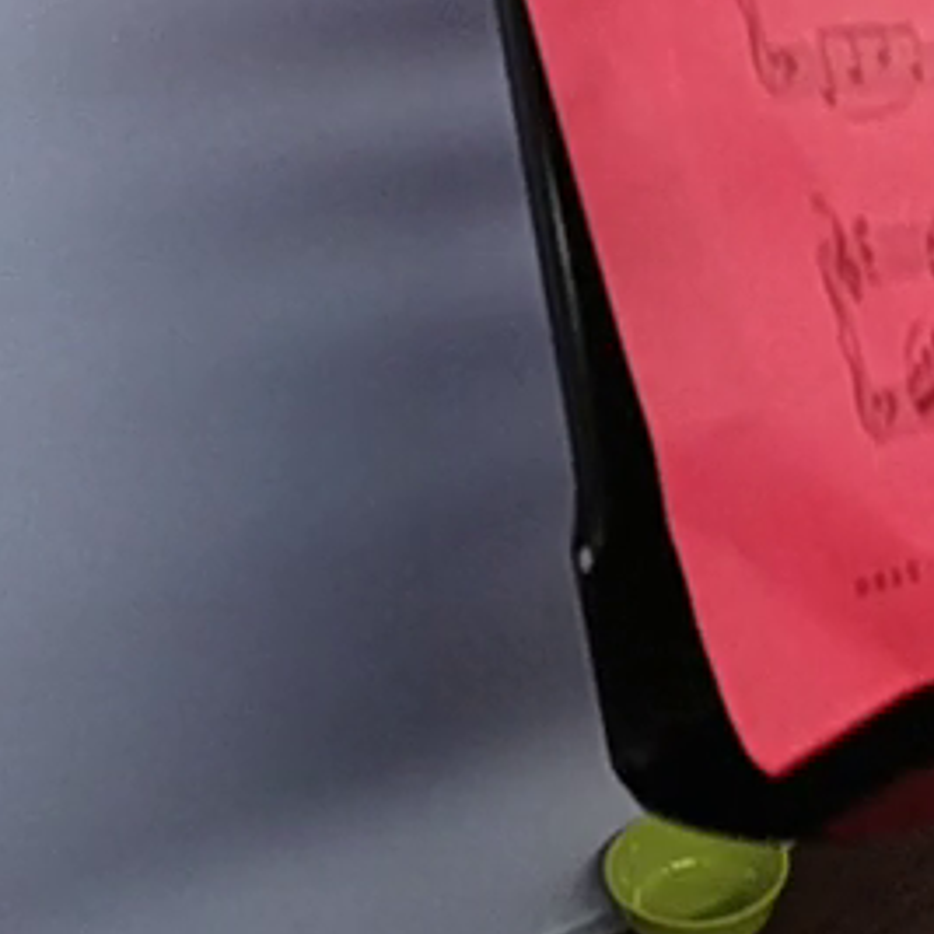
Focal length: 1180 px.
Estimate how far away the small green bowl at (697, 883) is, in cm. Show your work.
Physical size ≈ 11.4 cm
Edges: (601, 874), (776, 910)
Size in the image = √((776 - 601)² + (910 - 874)²) = 179 px
Depth = focal length · physical size / size in the image = 1180 · 11.4 / 179 = 75.2 cm
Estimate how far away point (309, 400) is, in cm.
54.1
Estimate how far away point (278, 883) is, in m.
0.629
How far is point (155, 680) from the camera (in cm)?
55.0
